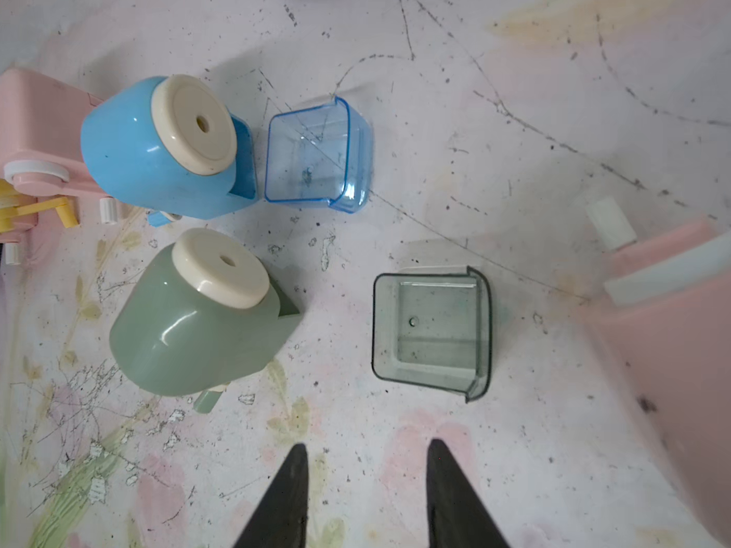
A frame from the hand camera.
Estimate the left/right move needed to align the gripper with the green pencil sharpener at x=194, y=319.
7.8 centimeters left
Estimate the left/right move needed to align the gripper with the blue pencil sharpener at x=161, y=153.
10.4 centimeters left
Estimate the left/right move needed to align the gripper with the smoky grey-green tray at x=430, y=330.
3.6 centimeters right
What's the depth to the blue pencil sharpener at x=161, y=153?
approx. 17.7 centimeters
up or down, tool frame, gripper line to the blue pencil sharpener at x=161, y=153, how far
5.5 centimeters up
